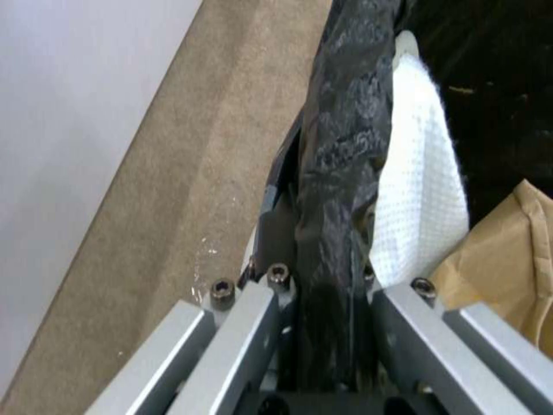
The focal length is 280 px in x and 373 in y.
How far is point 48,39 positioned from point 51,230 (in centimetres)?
20.3

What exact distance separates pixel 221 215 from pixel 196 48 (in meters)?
0.346

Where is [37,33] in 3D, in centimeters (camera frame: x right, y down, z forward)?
(-27.7, -15.1, 32.5)

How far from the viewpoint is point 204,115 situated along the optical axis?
2.052 feet

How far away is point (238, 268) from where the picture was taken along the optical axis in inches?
21.14

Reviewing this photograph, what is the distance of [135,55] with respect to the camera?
516mm

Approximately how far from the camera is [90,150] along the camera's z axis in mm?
458

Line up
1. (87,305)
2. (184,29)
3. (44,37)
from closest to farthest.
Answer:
(44,37) < (87,305) < (184,29)

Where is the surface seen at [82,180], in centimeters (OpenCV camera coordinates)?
(-31.4, -3.2, 45.5)

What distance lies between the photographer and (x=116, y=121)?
50.5 centimetres

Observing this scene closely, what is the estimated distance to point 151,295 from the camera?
48.5 centimetres

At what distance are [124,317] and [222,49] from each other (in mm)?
511

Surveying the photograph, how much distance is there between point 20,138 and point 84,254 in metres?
0.192

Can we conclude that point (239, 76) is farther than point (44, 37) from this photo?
Yes

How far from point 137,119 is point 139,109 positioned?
0.053ft

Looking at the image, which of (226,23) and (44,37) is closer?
(44,37)

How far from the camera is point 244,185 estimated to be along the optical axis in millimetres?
595

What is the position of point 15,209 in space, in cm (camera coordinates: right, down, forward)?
(-33.0, 0.2, 35.4)

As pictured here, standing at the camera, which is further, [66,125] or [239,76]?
[239,76]

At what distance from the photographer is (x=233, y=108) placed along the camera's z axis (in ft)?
2.126

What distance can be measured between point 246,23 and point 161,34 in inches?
10.30

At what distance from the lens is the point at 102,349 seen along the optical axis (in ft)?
1.459

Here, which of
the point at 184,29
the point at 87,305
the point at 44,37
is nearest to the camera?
the point at 44,37
